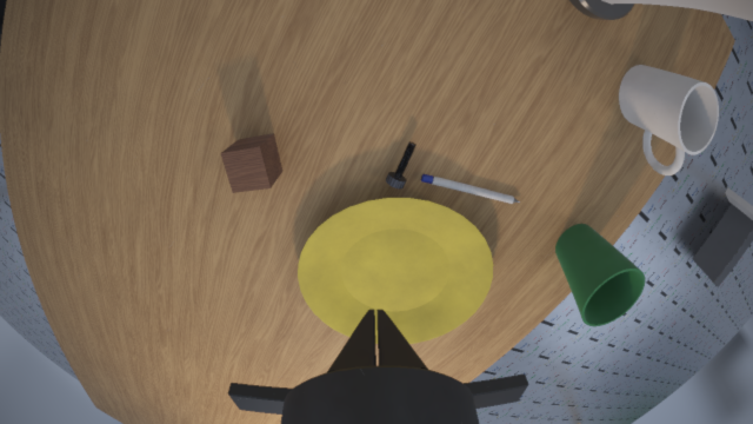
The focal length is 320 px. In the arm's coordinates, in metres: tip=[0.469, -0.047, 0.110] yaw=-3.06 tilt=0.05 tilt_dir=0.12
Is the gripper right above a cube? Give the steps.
Cube: pixel (252, 163)
Where the gripper would land: (380, 161)
Error right in the image ≈ -0.113 m
Error up in the image ≈ 0.016 m
Image right, in the arm's axes = (cos(yaw), sin(yaw)) = (cos(-3.06), sin(-3.06)) = (-0.997, -0.082)
Image up, in the arm's axes = (-sin(yaw), cos(yaw)) = (0.082, -0.997)
Move = error right × image right + error up × image up = -0.113 × (-0.997, -0.082) + 0.016 × (0.082, -0.997) = (0.114, -0.007) m
Target = tip + move = (0.469, -0.047) + (0.114, -0.007) = (0.583, -0.054) m
Length of the move = √(0.114² + (-0.007)²) = 0.114 m
Lined up (within 0.02 m)? 0.114 ≥ 0.02, so no
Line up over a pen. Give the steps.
Pen: pixel (467, 189)
Where the gripper would land: (380, 161)
Error right in the image ≈ 0.086 m
Error up in the image ≈ -0.026 m
Image right, in the arm's axes = (cos(yaw), sin(yaw)) = (cos(-3.06), sin(-3.06)) = (-0.997, -0.082)
Image up, in the arm's axes = (-sin(yaw), cos(yaw)) = (0.082, -0.997)
Move = error right × image right + error up × image up = 0.086 × (-0.997, -0.082) + (-0.026) × (0.082, -0.997) = (-0.088, 0.019) m
Target = tip + move = (0.469, -0.047) + (-0.088, 0.019) = (0.381, -0.028) m
Length of the move = √((-0.088)² + 0.019²) = 0.090 m
Already lined up (within 0.02 m)? 0.090 ≥ 0.02, so no
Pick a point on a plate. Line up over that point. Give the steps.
Plate: pixel (397, 267)
Where the gripper would land: (380, 161)
Error right in the image ≈ 0.018 m
Error up in the image ≈ -0.129 m
Image right, in the arm's axes = (cos(yaw), sin(yaw)) = (cos(-3.06), sin(-3.06)) = (-0.997, -0.082)
Image up, in the arm's axes = (-sin(yaw), cos(yaw)) = (0.082, -0.997)
Move = error right × image right + error up × image up = 0.018 × (-0.997, -0.082) + (-0.129) × (0.082, -0.997) = (-0.029, 0.127) m
Target = tip + move = (0.469, -0.047) + (-0.029, 0.127) = (0.440, 0.080) m
Length of the move = √((-0.029)² + 0.127²) = 0.130 m
Already lined up (within 0.02 m)? 0.130 ≥ 0.02, so no
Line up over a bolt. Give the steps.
Bolt: pixel (404, 163)
Where the gripper would land: (380, 161)
Error right in the image ≈ 0.021 m
Error up in the image ≈ 0.003 m
Image right, in the arm's axes = (cos(yaw), sin(yaw)) = (cos(-3.06), sin(-3.06)) = (-0.997, -0.082)
Image up, in the arm's axes = (-sin(yaw), cos(yaw)) = (0.082, -0.997)
Move = error right × image right + error up × image up = 0.021 × (-0.997, -0.082) + 0.003 × (0.082, -0.997) = (-0.021, -0.005) m
Target = tip + move = (0.469, -0.047) + (-0.021, -0.005) = (0.448, -0.052) m
Length of the move = √((-0.021)² + (-0.005)²) = 0.022 m
Already lined up (within 0.02 m)? 0.022 ≥ 0.02, so no
